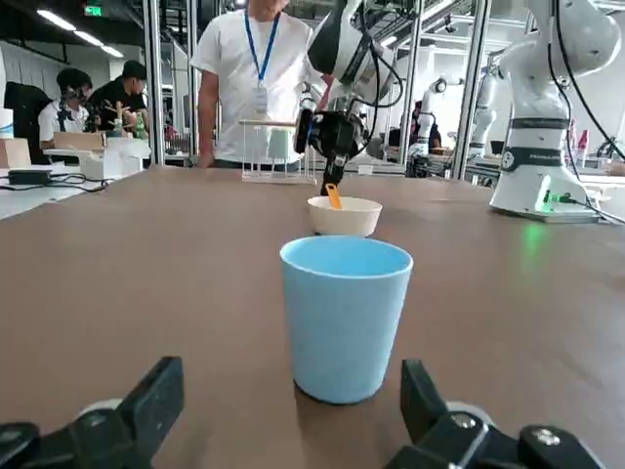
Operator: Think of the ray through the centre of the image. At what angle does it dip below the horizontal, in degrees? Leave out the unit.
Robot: 15
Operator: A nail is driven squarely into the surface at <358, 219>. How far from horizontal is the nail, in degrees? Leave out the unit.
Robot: 10
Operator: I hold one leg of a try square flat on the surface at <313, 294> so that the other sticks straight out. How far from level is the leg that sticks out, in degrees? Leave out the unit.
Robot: 11
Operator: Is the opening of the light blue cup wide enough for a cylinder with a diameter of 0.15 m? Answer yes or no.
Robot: No.
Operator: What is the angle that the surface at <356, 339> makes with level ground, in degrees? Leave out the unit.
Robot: 81
